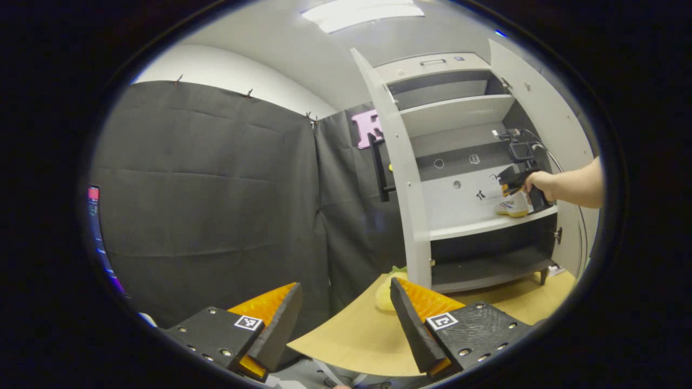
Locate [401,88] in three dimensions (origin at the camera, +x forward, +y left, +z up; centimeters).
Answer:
(24.4, -10.2, 22.6)

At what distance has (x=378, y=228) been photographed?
533 mm

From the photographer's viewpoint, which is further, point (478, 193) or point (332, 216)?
point (332, 216)

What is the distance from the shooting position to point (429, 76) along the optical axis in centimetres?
20.2

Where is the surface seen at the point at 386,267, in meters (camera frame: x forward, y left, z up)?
(0.512, -0.132, -0.258)

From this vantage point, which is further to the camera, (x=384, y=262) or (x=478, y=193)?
(x=384, y=262)

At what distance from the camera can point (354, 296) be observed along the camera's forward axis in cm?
55.6

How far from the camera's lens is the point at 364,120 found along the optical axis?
23.03 inches

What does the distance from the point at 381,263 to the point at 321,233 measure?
249mm

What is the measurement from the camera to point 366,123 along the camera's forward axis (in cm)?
58.1

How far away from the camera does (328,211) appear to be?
0.624m

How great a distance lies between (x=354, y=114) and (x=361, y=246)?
1.823ft

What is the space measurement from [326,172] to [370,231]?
0.963 ft

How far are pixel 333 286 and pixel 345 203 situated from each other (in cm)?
37.2

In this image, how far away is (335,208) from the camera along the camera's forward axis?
2.008 ft

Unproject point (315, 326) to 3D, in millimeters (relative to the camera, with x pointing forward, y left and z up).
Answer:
(622, 148, -725)

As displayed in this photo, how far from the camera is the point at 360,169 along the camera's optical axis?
1.895ft

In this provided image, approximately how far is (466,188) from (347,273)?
496 millimetres

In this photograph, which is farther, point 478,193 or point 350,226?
point 350,226

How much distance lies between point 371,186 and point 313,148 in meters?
0.331

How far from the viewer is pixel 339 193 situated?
60.9 centimetres
